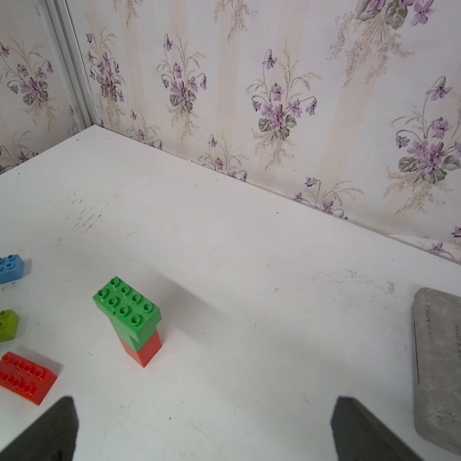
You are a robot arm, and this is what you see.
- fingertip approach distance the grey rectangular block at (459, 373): 5.7 in.
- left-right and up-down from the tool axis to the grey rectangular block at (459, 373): 10.2 in to the right and 5.6 in down.
